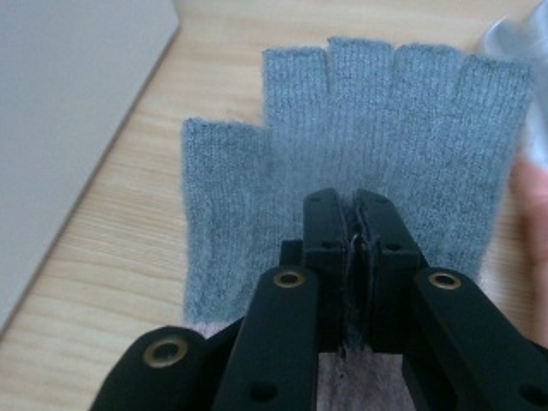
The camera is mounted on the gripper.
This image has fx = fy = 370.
### What is the distance between the camera and the grey fingerless glove seen at 357,146?
A. 0.386 meters
B. 0.104 meters
C. 0.249 meters
D. 0.161 meters
B

### Measured from the camera, is point 379,278 farther than point 509,55?
A. No
B. Yes
A

### Which has the lower depth value, point 302,290 or point 533,43?
A. point 533,43
B. point 302,290
B

### How much extra depth does point 72,170 have over point 31,38?
A. 0.032 meters
B. 0.289 meters
C. 0.067 meters
D. 0.139 meters
A

### Give me the range from the camera to point 244,79.
A. 0.479 meters
B. 0.049 meters
C. 0.224 meters
D. 0.105 meters
C

### Using depth, how far is point 31,38 from the grey fingerless glove seen at 357,146?
A. 0.192 meters
B. 0.135 meters
B

### Please estimate how far point 244,79 lies from point 302,290.
A. 0.285 meters
B. 0.183 meters
B

